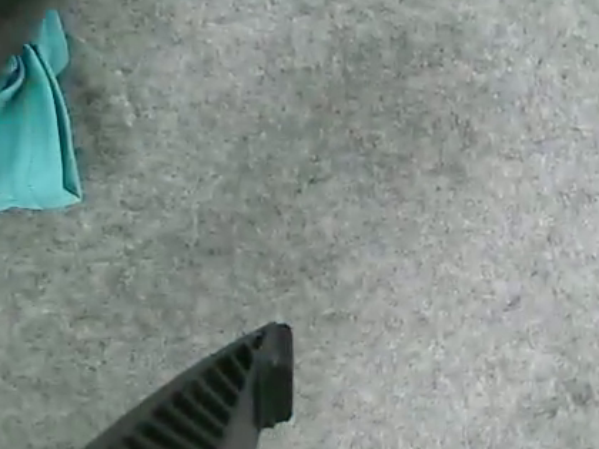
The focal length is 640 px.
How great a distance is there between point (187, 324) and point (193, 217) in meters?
0.045

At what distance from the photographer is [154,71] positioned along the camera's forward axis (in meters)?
0.276

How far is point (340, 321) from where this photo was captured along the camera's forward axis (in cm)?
28.6

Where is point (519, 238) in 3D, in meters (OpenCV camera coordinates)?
(0.109, 0.007, 0.313)

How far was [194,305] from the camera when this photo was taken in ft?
0.889

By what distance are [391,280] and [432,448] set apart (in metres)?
0.080

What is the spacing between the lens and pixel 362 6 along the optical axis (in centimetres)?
30.4

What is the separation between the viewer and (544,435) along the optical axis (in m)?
0.306

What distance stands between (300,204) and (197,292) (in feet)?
0.194

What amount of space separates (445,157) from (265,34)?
3.99 inches

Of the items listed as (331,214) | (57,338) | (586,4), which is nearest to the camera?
(57,338)

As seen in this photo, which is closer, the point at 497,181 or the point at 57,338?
the point at 57,338

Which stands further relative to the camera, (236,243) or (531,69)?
(531,69)

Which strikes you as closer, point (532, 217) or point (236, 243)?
point (236, 243)

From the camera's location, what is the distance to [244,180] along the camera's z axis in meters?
0.282

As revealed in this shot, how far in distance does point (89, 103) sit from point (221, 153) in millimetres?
56

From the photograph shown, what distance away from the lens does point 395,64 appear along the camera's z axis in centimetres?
30.5

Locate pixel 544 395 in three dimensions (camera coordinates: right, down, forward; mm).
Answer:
(120, 84, 308)

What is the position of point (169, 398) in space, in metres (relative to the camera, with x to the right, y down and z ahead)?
(-0.021, 0.028, 0.105)

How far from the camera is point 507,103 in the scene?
319 mm

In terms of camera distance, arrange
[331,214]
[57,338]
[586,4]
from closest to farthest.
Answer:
1. [57,338]
2. [331,214]
3. [586,4]

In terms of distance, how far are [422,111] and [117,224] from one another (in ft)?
0.488

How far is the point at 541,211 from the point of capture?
31.8 cm
